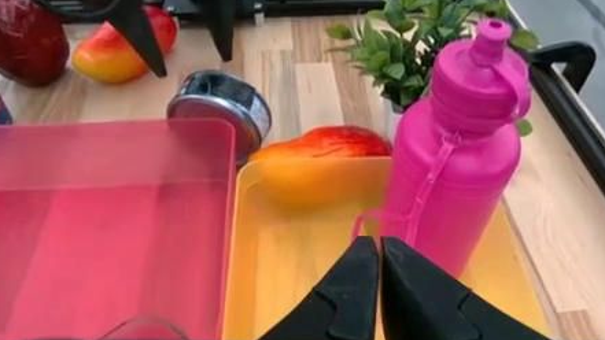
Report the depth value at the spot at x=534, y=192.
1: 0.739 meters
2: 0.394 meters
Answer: 2
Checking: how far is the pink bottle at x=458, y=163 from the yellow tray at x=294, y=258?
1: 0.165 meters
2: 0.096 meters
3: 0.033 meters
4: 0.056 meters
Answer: 1
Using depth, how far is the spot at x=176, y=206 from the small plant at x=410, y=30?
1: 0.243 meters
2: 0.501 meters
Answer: 1
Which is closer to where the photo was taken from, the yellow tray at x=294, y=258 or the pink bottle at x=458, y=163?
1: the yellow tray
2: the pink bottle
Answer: 2
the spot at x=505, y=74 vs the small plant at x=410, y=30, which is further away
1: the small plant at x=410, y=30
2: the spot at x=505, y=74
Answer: 1
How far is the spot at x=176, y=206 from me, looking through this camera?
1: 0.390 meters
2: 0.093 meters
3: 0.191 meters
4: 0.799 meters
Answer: 1
